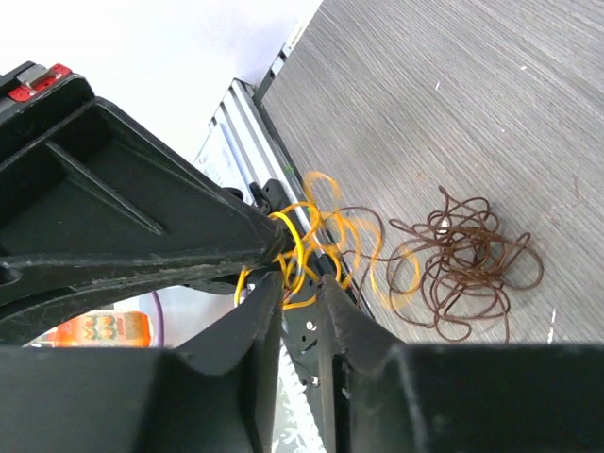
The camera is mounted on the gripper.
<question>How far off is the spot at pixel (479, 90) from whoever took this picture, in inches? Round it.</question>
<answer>12</answer>
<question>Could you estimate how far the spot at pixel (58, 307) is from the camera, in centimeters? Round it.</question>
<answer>13</answer>
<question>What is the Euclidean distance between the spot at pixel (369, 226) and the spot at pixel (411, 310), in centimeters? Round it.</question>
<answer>9</answer>
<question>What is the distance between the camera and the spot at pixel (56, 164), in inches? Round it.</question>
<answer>5</answer>
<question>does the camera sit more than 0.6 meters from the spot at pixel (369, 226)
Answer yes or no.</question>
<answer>No.</answer>
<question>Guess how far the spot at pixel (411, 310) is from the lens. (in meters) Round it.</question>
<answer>0.33</answer>
